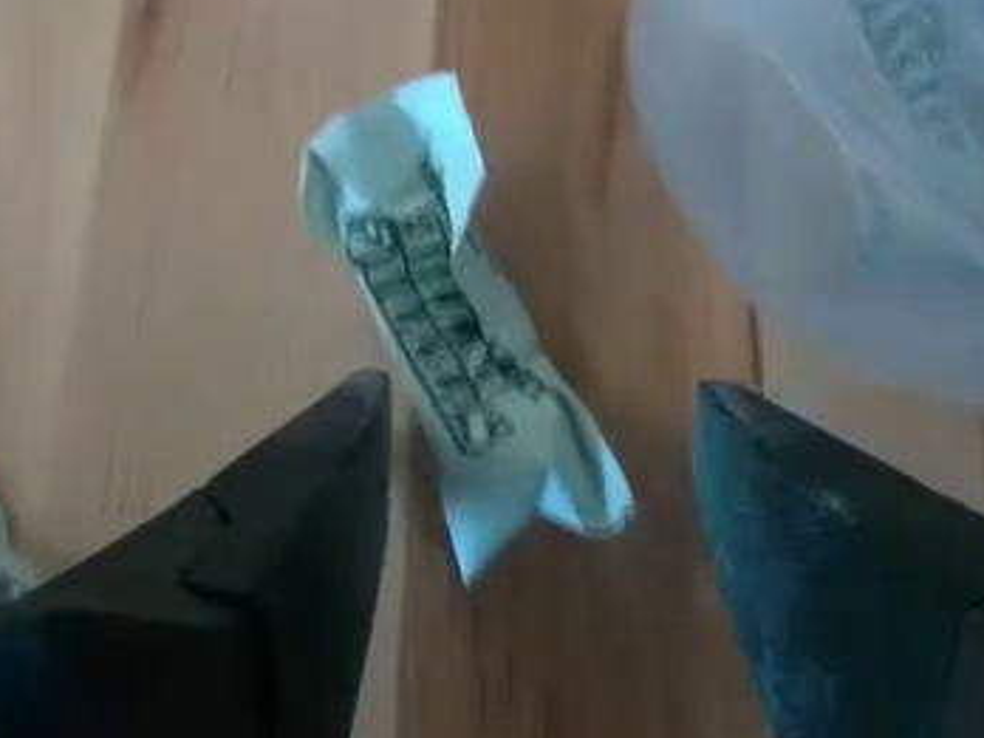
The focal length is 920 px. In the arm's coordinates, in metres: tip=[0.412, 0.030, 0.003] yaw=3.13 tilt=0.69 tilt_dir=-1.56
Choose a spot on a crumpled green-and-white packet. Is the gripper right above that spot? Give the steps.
Crumpled green-and-white packet: at (453, 329)
Where the gripper would land: (557, 429)
Error right in the picture ≈ -0.012 m
Error up in the picture ≈ 0.012 m
Picture right, in the arm's axes = (cos(yaw), sin(yaw)) = (cos(3.13), sin(3.13)) = (-1.000, 0.012)
Picture up, in the arm's axes = (-sin(yaw), cos(yaw)) = (-0.012, -1.000)
Move = error right * picture right + error up * picture up = -0.012 * (-1.000, 0.012) + 0.012 * (-0.012, -1.000) = (0.012, -0.012) m
Goal = tip + move = (0.412, 0.030) + (0.012, -0.012) = (0.424, 0.018) m
Length of the move = sqrt(0.012^2 + (-0.012)^2) = 0.017 m
Lined up (within 0.02 m)? 0.017 < 0.02, so yes
